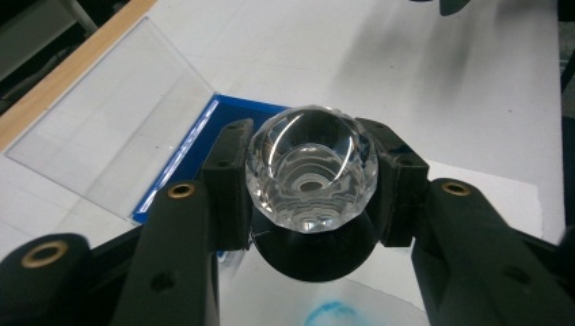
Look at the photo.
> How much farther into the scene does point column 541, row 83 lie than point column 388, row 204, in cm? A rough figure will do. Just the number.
15
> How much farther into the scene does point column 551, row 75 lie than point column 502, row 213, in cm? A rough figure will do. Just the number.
5
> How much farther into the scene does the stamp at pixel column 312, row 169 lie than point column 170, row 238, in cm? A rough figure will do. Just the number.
4
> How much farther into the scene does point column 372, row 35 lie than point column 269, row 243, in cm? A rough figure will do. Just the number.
20
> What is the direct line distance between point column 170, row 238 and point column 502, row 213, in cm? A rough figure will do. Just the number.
21
